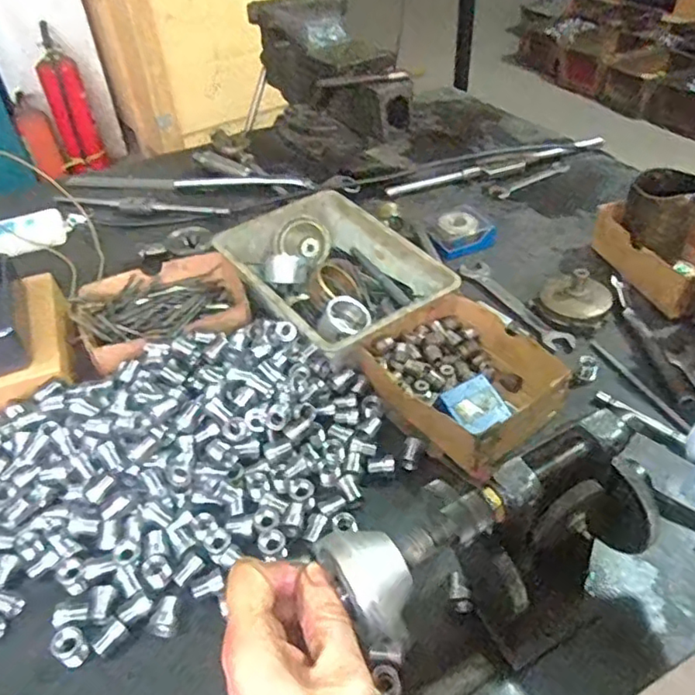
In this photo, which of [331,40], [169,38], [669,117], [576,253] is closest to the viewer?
[576,253]

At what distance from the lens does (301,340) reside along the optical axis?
24.18 inches

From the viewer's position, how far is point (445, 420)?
0.52 m

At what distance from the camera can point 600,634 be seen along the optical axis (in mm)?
432

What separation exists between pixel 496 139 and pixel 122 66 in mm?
1544

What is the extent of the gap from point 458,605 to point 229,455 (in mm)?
220

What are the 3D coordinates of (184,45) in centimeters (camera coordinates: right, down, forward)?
(-53.7, -99.9, 200.7)

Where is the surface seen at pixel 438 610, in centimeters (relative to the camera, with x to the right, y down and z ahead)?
(6.5, 18.8, 43.3)

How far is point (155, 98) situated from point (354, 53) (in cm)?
132.3

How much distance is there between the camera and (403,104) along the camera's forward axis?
0.90m

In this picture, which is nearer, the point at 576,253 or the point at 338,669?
the point at 338,669

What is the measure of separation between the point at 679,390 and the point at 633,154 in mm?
2381

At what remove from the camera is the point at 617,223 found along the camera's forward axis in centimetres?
72.7

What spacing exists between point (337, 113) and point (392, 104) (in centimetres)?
11.8

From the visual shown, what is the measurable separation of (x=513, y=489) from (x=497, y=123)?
36.07 inches

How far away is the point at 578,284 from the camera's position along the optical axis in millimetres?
664

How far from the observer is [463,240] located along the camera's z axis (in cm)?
77.2

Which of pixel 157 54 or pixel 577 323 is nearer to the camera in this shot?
pixel 577 323

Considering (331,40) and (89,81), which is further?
(89,81)

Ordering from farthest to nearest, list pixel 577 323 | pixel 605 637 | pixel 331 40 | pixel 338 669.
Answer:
pixel 331 40, pixel 577 323, pixel 605 637, pixel 338 669

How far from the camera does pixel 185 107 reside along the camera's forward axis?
211.0cm

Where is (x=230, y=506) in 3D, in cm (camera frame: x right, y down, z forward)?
(-9.6, 13.1, 50.0)

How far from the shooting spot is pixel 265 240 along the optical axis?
0.74 metres
